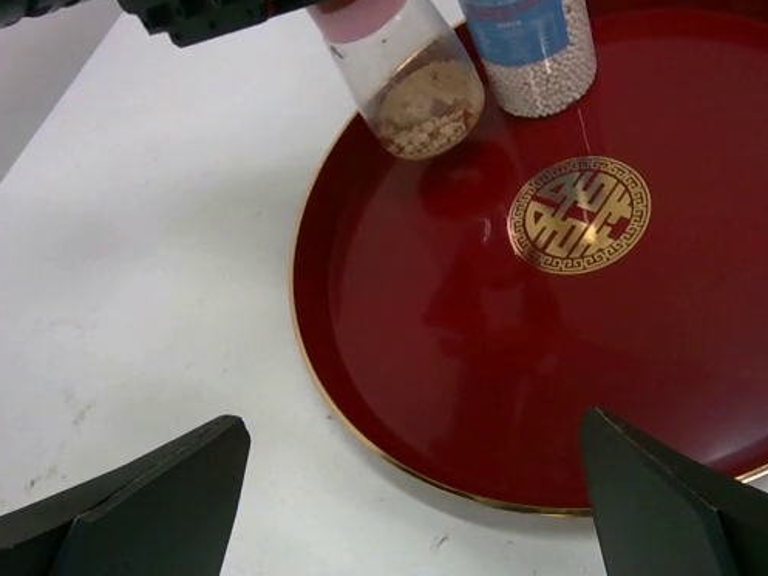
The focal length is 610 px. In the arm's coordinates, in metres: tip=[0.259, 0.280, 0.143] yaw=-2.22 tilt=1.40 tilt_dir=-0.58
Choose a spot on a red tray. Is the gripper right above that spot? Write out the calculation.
Red tray: pixel (740, 311)
Where the gripper would land: (520, 516)
Gap right in the picture ≈ 0.096 m
Gap up in the picture ≈ 0.078 m
Picture right, in the arm's axes = (cos(yaw), sin(yaw)) = (cos(-2.22), sin(-2.22)) = (-0.605, -0.797)
Picture up, in the arm's axes = (-sin(yaw), cos(yaw)) = (0.797, -0.605)
Move = gap right × picture right + gap up × picture up = 0.096 × (-0.605, -0.797) + 0.078 × (0.797, -0.605) = (0.004, -0.124) m
New position = tip + move = (0.259, 0.280) + (0.004, -0.124) = (0.263, 0.156) m
Length of the move = √(0.004² + (-0.124)²) = 0.124 m
Lined up (within 0.02 m)? 0.124 ≥ 0.02, so no
